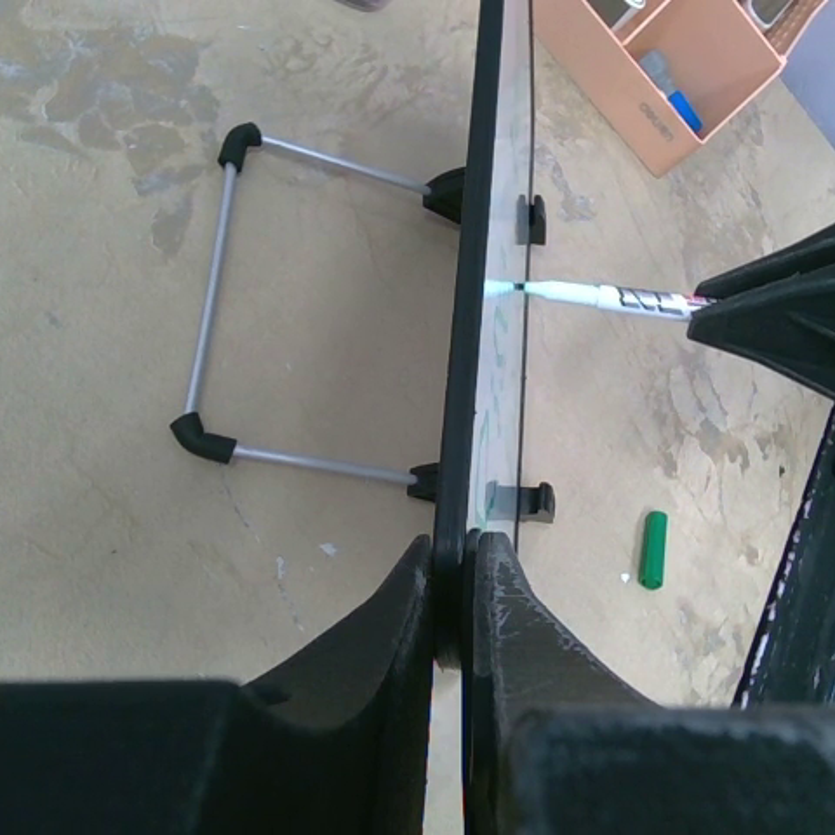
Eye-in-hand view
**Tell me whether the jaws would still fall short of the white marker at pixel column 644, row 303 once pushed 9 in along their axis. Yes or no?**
no

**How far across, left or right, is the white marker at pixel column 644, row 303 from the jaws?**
62 mm to the right

